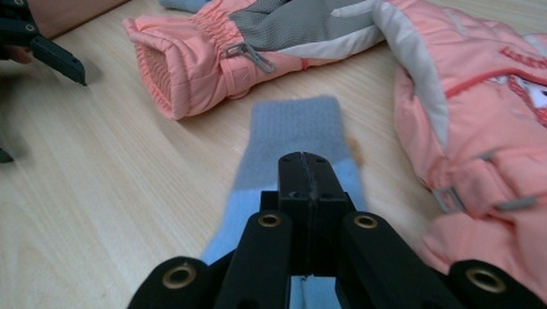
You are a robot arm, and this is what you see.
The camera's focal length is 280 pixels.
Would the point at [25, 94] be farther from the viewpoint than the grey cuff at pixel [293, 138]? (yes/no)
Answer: yes
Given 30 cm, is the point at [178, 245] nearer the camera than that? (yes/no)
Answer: yes
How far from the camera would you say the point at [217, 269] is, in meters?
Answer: The point at [217, 269] appears at a camera distance of 0.059 m.
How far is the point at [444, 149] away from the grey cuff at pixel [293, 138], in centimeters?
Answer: Straight-line distance, the point at [444, 149] to the grey cuff at pixel [293, 138]: 8.1 cm.
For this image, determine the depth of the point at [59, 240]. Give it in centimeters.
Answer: The z-distance from the camera to the point at [59, 240] is 16.6 cm.
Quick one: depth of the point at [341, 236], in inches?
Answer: The range from the camera to the point at [341, 236] is 2.7 in.
